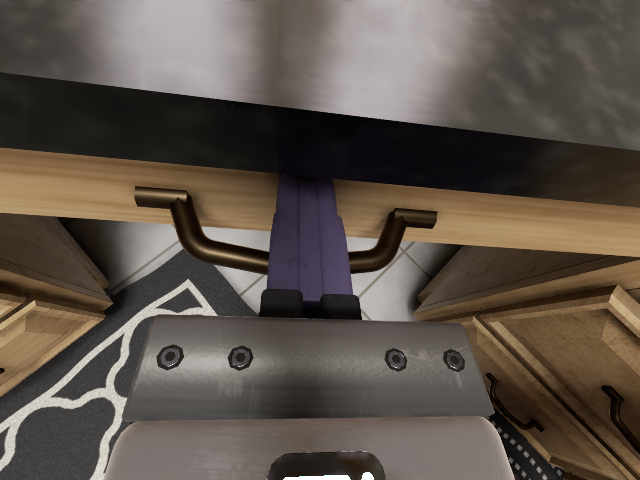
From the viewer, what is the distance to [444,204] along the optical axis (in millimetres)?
144

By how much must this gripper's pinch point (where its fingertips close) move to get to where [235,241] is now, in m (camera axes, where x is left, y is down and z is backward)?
(0.208, 0.024, -0.704)

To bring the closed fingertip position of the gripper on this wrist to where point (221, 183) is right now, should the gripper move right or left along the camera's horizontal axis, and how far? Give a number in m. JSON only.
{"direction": "left", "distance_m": 0.033}

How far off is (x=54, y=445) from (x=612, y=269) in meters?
0.94

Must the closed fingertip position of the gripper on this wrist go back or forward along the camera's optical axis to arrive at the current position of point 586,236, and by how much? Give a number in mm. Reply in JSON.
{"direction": "forward", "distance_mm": 51}

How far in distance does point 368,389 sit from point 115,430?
0.82 m

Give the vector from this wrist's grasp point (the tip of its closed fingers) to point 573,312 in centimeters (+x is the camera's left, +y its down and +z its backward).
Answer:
(-29.7, 10.4, -24.8)

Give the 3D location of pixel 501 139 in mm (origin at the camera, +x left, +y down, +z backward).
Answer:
(-34, -19, -62)

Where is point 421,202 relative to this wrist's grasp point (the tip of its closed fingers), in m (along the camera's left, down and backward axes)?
(-0.050, 0.004, -0.014)

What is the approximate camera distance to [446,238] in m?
0.20

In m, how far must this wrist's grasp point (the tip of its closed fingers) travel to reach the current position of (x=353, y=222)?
0.04

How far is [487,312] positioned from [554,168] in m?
0.49

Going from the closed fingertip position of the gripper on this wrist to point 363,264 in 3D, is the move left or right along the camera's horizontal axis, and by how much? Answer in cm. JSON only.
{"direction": "right", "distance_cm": 2.4}

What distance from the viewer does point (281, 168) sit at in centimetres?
7.3

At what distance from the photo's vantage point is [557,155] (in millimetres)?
66

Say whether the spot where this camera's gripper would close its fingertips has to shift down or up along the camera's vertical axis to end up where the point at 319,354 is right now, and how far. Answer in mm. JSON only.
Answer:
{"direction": "down", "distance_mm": 44}

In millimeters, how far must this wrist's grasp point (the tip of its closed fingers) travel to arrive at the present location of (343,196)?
19

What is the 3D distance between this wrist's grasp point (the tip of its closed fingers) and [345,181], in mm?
16

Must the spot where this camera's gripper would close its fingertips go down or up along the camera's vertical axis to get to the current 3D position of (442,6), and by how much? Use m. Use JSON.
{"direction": "up", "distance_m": 0.028}

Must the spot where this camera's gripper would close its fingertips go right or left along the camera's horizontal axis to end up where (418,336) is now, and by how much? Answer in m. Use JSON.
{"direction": "right", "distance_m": 0.028}
